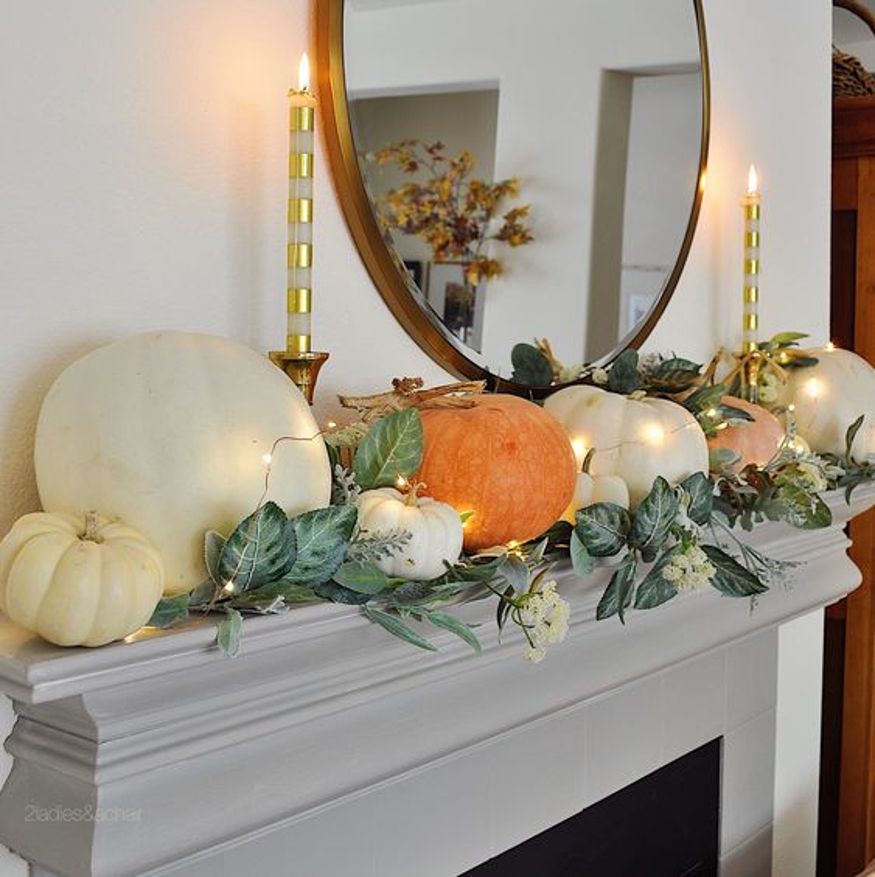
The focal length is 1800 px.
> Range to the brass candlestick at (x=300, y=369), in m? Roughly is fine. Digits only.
1.7
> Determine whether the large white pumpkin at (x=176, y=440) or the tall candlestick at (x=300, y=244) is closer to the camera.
large white pumpkin
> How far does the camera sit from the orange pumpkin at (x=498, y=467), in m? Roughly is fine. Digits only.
1.7
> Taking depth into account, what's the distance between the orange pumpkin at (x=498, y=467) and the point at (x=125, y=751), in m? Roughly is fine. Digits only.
0.5
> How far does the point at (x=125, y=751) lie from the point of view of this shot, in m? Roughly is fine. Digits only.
1.5
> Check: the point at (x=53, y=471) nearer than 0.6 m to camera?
no
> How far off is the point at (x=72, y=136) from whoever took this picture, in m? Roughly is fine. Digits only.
1.6
